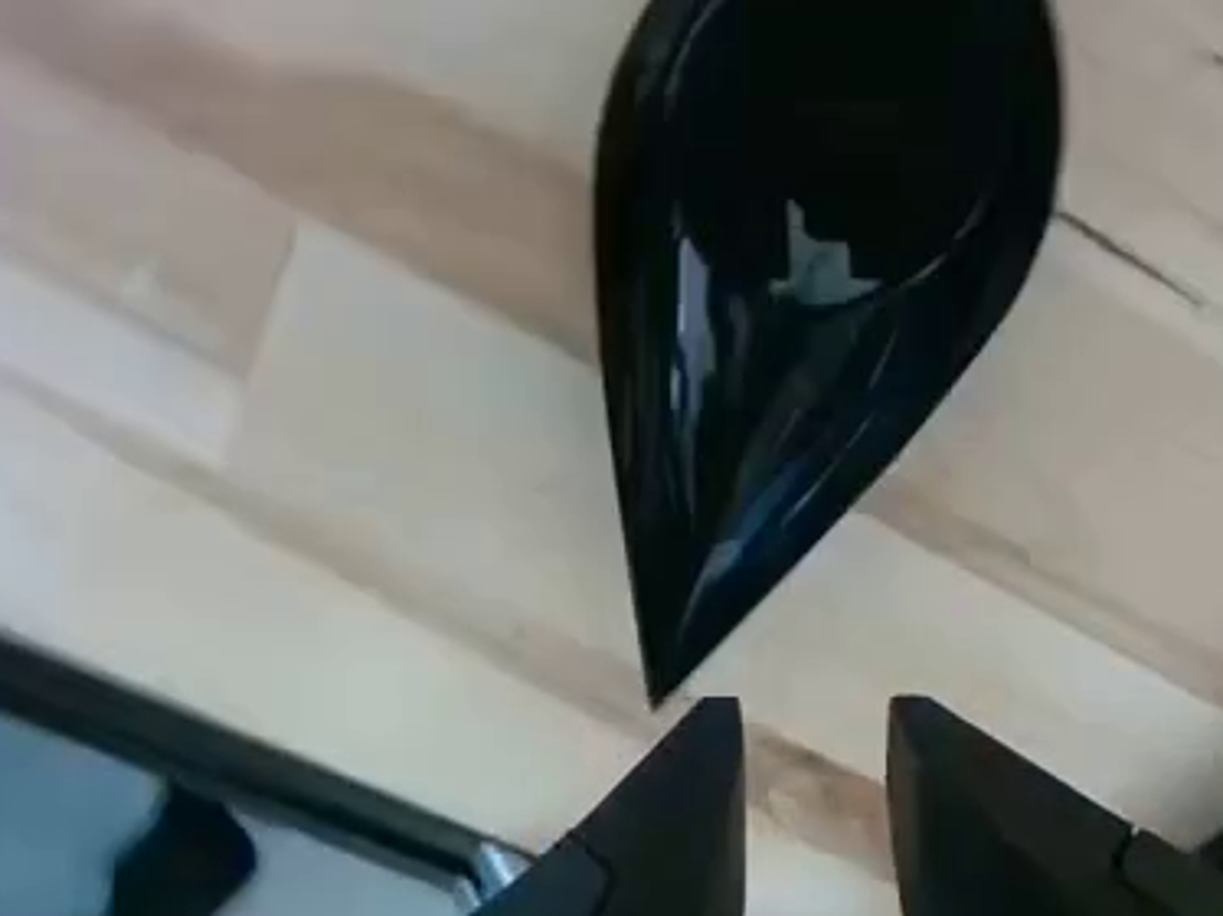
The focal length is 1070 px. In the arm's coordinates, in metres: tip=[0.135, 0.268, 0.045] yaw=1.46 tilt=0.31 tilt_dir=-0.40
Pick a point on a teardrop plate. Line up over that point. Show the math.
Teardrop plate: at (809, 269)
Going straight down, the gripper lands at: (847, 487)
Offset right in the image ≈ -0.006 m
Offset up in the image ≈ 0.039 m
Image right, in the arm's axes = (cos(yaw), sin(yaw)) = (cos(1.46), sin(1.46)) = (0.111, 0.994)
Image up, in the arm's axes = (-sin(yaw), cos(yaw)) = (-0.994, 0.111)
Move = offset right * image right + offset up * image up = -0.006 * (0.111, 0.994) + 0.039 * (-0.994, 0.111) = (-0.039, -0.002) m
Target = tip + move = (0.135, 0.268) + (-0.039, -0.002) = (0.096, 0.266) m
Distance to move = sqrt((-0.039)^2 + (-0.002)^2) = 0.039 m
Lined up before the move (within 0.02 m)? 0.039 >= 0.02, so no
